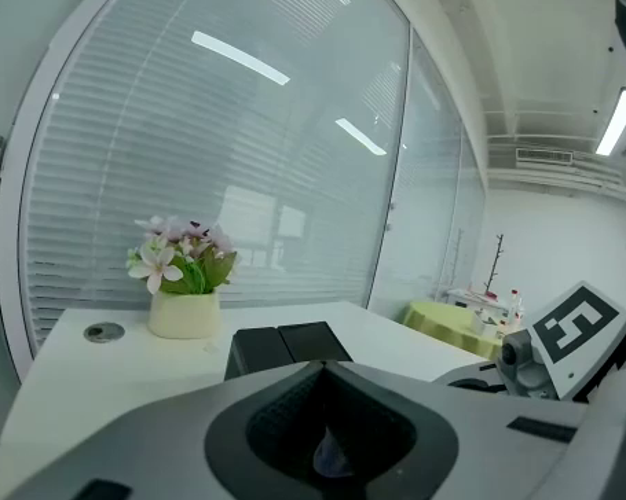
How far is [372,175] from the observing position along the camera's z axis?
752 mm

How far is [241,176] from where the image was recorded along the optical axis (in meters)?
0.459

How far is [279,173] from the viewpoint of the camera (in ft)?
1.702

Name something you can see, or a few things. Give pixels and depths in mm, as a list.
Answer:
- flower pot (185, 283): 302 mm

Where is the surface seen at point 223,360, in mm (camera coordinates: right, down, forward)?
(-133, 162, 270)

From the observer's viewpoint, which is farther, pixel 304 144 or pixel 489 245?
pixel 489 245

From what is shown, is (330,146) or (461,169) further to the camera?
(461,169)

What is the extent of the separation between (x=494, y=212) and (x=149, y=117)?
12.024 feet

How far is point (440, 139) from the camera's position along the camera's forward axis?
1.155 metres

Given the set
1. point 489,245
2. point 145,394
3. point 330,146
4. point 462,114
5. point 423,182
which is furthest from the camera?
point 489,245

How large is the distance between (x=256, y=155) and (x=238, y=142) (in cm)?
5.3

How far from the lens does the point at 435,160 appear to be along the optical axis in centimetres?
112.1

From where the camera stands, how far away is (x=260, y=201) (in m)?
0.500

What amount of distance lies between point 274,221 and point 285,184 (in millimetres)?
103

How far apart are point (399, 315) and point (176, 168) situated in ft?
3.846

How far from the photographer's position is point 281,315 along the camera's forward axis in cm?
49.9

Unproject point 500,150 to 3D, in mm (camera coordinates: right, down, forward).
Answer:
(2793, -1555, 2314)

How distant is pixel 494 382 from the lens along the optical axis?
0.113 m
